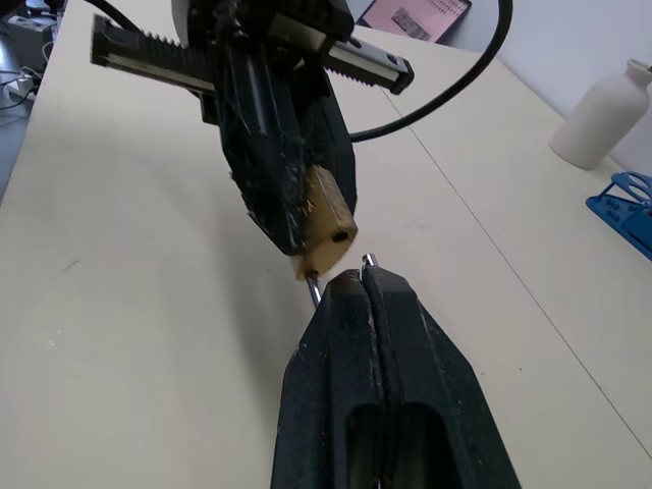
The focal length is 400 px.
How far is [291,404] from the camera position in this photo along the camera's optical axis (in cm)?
6.0

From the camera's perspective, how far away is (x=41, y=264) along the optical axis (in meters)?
0.219

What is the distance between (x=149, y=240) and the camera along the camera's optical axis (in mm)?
250

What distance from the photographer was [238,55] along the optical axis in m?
0.118

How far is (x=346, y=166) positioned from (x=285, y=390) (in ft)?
0.245

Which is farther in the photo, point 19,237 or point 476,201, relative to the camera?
point 476,201

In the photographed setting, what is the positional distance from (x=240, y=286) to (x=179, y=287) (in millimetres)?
35

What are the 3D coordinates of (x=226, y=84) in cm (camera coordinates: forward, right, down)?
(12.0, -2.8, -4.8)

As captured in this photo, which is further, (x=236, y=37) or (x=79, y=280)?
(x=79, y=280)

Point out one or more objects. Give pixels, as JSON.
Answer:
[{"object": "silver shackle", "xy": [315, 289]}]

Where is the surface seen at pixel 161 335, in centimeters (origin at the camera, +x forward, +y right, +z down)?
(21.2, -8.5, 4.9)

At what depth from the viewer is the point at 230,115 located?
0.117 m

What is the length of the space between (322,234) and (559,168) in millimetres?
550

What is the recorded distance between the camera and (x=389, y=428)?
5.9 cm

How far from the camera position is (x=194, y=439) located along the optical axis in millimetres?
183

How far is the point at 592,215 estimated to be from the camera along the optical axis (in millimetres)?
475

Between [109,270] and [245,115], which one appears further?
[109,270]

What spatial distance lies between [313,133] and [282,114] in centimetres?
1.7
